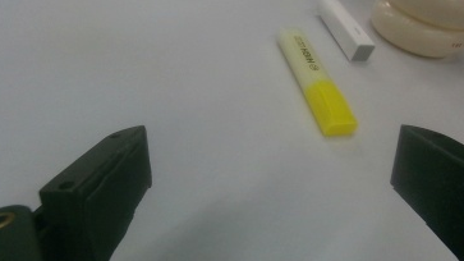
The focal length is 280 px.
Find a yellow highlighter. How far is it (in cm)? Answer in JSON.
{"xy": [336, 122], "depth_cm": 18.1}
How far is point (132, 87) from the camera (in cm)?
18.8
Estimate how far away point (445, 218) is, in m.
0.073
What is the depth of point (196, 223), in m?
0.135
